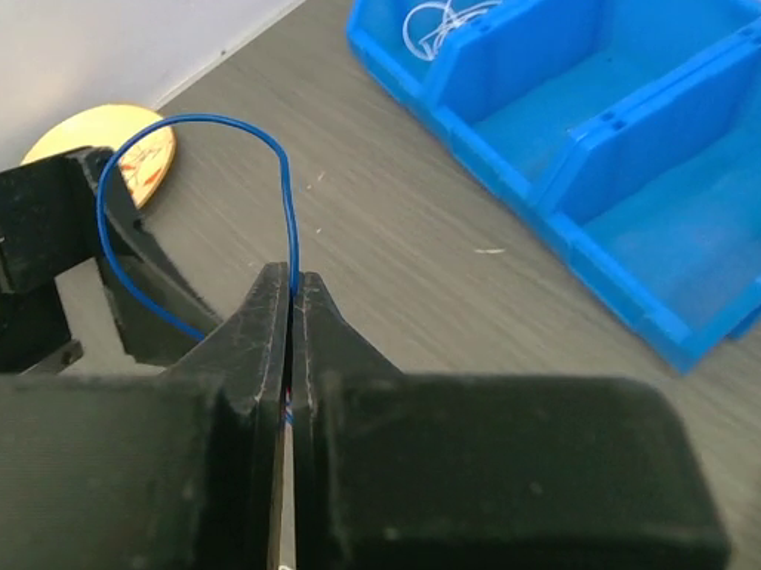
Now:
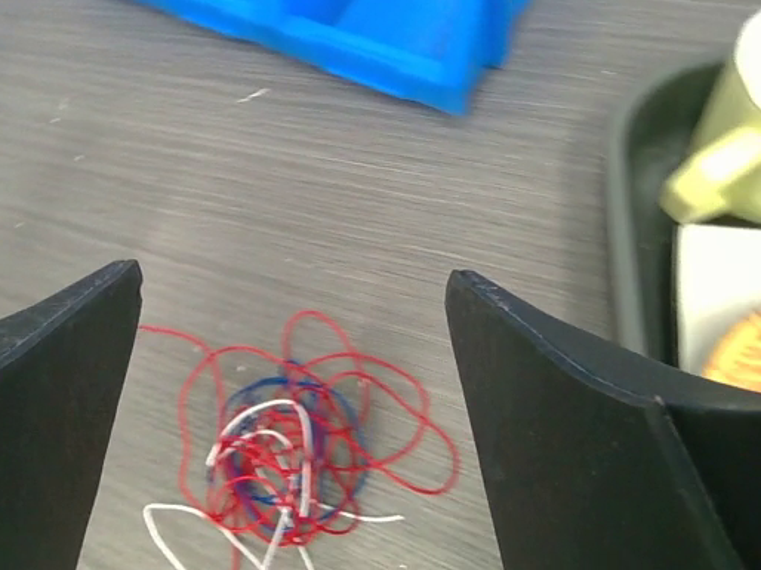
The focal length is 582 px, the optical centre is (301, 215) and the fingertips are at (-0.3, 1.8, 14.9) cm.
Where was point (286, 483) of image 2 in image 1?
out of view
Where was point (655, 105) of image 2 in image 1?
out of view
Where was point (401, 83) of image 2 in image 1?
[640, 322]
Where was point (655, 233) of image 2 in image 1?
out of view
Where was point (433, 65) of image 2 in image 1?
[681, 327]
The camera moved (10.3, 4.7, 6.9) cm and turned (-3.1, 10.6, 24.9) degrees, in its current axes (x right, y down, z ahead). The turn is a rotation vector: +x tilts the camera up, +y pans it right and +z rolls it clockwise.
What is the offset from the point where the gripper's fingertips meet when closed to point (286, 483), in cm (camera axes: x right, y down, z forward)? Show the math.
Same point in image 1: out of view, so can't triangulate
Estimated depth ≈ 32.8 cm
Right of the camera = (x − centre x) × depth ÷ focal length = (286 − 301) × 32.8 ÷ 582 = -0.8 cm
Down from the camera = (y − centre y) × depth ÷ focal length = (483 − 215) × 32.8 ÷ 582 = 15.1 cm
From the fingertips = (right, down, depth) − fingertips = (-0.8, 15.1, 32.8) − (-0.3, 1.8, 14.9) = (-0.5, 13.3, 17.9) cm
Between the fingers? no
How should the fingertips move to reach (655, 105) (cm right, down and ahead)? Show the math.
Same point in image 1: out of view, so can't triangulate
Estimated depth ≈ 31.4 cm
Right of the camera ≈ 19.3 cm
Down from the camera ≈ -6.0 cm
From the fingertips = (right, down, depth) − fingertips = (19.3, -6.0, 31.4) − (-0.3, 1.8, 14.9) = (19.6, -7.8, 16.5) cm
Between the fingers? no
